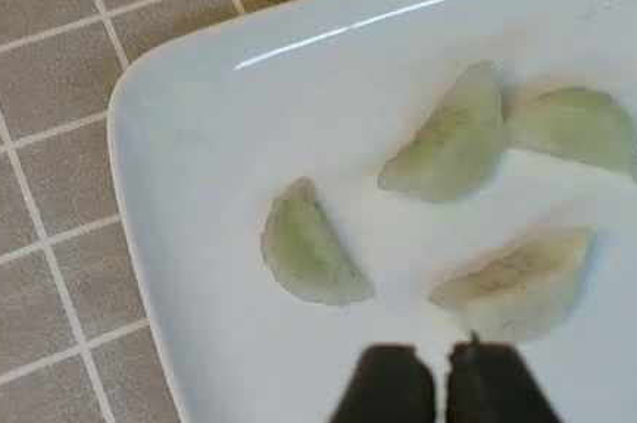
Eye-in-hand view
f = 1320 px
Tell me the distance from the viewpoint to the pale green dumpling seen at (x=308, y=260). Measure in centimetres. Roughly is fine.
~43 cm
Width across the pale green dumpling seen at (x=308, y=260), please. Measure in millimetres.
~26 mm
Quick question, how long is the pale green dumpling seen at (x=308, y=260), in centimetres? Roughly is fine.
~4 cm
